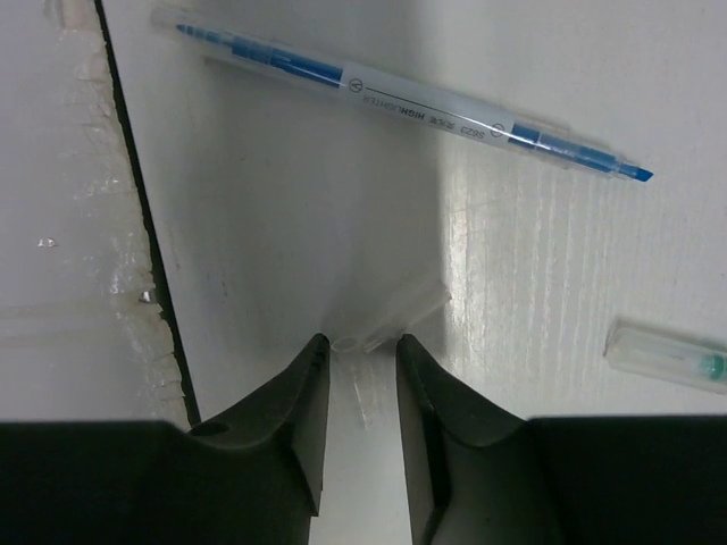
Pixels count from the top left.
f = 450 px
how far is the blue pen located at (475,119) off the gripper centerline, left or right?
Roughly 32 millimetres right.

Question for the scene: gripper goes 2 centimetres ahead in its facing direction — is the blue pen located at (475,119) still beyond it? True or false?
true

